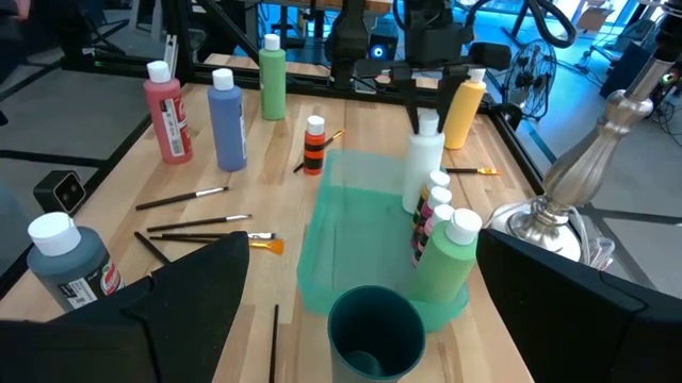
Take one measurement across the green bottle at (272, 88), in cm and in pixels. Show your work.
Actual span: about 16.3 cm
Edges: (272, 34), (272, 119)
Span in pixels = 119 - 34 = 85 px
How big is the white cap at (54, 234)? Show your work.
Actual span: about 3.4 cm
Edges: (44, 214), (64, 254)
Span in pixels = sqrt((64 - 44)^2 + (254 - 214)^2) = 45 px
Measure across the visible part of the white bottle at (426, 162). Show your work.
Actual span: about 4.4 cm
Edges: (407, 159), (439, 164)
Span in pixels = sqrt((439 - 407)^2 + (164 - 159)^2) = 32 px
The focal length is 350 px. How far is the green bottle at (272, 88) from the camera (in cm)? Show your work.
Depth = focal length * actual span / span in pixels = 350 * 16.3 / 85 = 67.1 cm
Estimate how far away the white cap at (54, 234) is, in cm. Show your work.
Depth = focal length * actual span / span in pixels = 350 * 3.4 / 45 = 26.4 cm
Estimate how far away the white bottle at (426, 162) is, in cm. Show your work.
Depth = focal length * actual span / span in pixels = 350 * 4.4 / 32 = 48.1 cm
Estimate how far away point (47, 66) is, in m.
2.64
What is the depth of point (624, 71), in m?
2.96
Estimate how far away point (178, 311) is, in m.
0.07
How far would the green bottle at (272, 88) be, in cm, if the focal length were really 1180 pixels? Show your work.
Depth = focal length * actual span / span in pixels = 1180 * 16.3 / 85 = 226.3 cm
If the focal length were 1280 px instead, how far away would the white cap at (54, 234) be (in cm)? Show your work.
Depth = focal length * actual span / span in pixels = 1280 * 3.4 / 45 = 96.7 cm
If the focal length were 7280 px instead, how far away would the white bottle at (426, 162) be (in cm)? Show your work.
Depth = focal length * actual span / span in pixels = 7280 * 4.4 / 32 = 1001.0 cm
